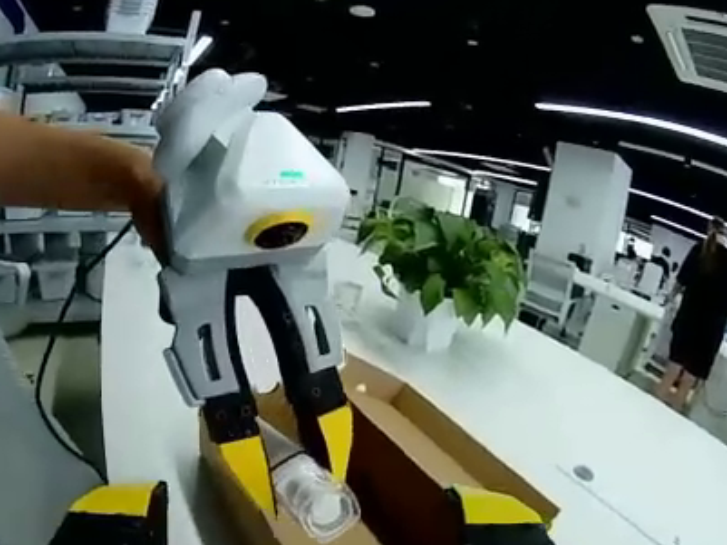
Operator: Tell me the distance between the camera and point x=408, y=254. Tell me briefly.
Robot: Around 761 mm.
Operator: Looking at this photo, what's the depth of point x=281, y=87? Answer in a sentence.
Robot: It's about 5633 mm away.
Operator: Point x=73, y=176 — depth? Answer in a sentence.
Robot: It's roughly 187 mm from the lens.
